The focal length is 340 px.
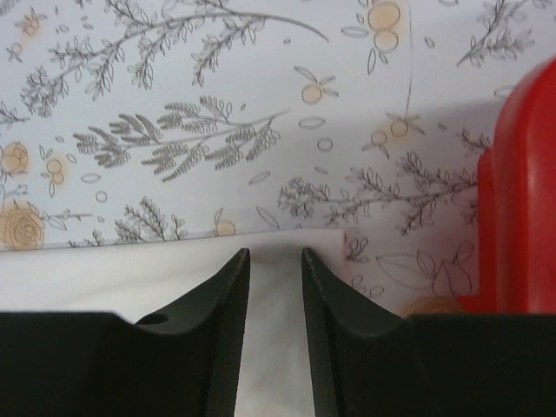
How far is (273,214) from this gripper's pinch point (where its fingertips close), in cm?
2.0

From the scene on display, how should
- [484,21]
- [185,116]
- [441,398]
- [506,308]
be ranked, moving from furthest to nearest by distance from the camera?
[185,116] → [484,21] → [506,308] → [441,398]

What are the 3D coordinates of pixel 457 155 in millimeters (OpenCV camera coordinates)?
(74, -24, 140)

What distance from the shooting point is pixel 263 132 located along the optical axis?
0.155m

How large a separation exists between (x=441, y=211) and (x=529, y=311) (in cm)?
7.9

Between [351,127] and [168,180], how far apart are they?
90mm

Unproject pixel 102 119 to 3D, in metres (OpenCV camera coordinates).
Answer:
(-0.089, -0.047, 0.171)

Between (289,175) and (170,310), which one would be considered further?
(289,175)

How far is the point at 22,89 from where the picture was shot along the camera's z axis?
0.179 meters

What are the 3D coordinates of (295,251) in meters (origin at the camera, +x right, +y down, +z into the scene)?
(0.008, 0.018, 0.157)

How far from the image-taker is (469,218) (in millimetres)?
141

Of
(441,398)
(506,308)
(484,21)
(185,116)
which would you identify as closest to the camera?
(441,398)

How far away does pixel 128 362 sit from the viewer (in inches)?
1.55

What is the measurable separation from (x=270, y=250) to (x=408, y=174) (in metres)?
0.070

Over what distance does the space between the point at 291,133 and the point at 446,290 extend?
0.096 m

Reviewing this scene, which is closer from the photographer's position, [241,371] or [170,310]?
[170,310]

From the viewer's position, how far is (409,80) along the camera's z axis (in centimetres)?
14.1

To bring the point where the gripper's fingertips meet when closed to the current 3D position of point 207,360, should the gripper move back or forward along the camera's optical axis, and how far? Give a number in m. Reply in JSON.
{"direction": "back", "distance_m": 0.086}

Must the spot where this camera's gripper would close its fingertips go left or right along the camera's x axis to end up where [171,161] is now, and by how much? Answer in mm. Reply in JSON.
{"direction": "left", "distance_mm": 50}

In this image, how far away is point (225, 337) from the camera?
83 millimetres

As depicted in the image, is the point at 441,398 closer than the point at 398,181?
Yes

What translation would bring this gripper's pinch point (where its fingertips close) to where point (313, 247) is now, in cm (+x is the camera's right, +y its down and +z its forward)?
(1.7, -0.3, 0.6)

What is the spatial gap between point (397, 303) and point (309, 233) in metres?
0.049

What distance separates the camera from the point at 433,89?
0.456 ft

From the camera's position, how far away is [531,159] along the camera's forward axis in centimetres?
6.6

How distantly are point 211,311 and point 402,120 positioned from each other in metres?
0.111

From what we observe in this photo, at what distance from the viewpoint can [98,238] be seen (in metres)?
0.178
